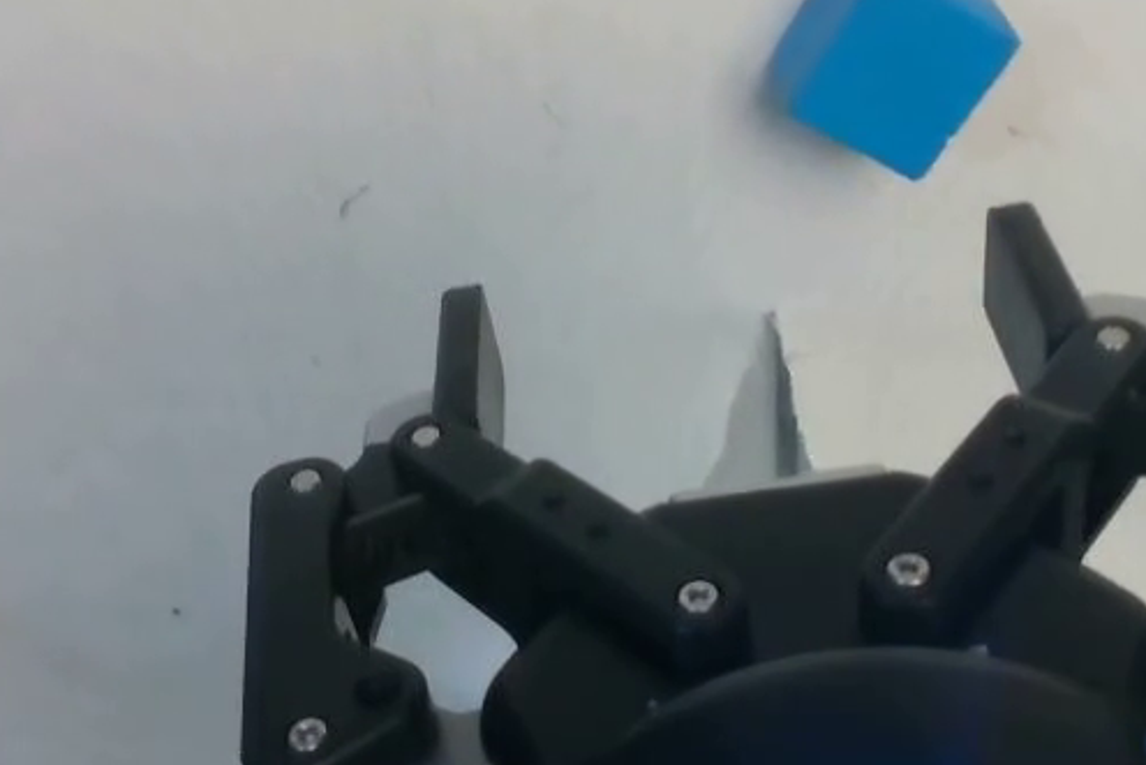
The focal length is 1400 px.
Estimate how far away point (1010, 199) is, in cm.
48.3
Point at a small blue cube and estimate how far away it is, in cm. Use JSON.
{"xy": [897, 45], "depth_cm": 40.4}
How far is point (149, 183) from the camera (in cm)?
49.3
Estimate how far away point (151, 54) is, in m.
0.467
